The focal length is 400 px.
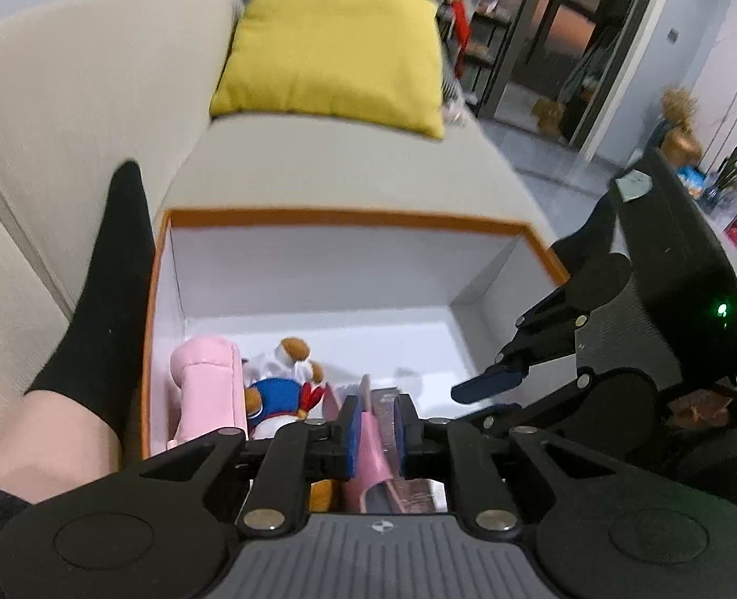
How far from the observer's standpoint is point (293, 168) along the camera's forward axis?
0.52 metres

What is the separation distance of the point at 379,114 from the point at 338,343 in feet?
1.62

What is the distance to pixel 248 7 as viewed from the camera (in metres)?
0.66

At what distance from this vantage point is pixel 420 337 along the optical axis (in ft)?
1.15

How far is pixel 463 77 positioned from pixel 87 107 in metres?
2.26

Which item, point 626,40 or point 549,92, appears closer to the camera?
point 626,40

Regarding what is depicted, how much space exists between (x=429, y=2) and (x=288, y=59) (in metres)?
0.39

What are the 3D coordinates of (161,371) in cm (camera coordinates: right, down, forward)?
(-10.6, 3.6, 18.2)

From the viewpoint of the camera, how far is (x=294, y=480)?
7.2 centimetres

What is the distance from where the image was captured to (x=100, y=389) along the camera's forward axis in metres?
0.22

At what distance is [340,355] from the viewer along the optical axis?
0.32 metres

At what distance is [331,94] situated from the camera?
2.058 ft

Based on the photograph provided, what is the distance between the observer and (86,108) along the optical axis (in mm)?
282

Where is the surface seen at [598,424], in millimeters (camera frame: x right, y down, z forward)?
(98, 53, 143)

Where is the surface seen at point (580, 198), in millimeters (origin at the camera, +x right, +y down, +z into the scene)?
(1150, -564, 1908)

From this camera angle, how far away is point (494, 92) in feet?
7.11

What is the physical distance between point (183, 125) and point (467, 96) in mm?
1977

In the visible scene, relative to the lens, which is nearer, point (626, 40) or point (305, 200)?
point (305, 200)

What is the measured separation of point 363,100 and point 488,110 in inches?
78.84

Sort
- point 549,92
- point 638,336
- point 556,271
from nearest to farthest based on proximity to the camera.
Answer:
point 638,336
point 556,271
point 549,92

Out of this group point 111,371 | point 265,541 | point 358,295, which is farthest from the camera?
point 358,295

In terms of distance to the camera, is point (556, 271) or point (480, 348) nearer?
point (556, 271)

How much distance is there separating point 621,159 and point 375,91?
104.56 inches
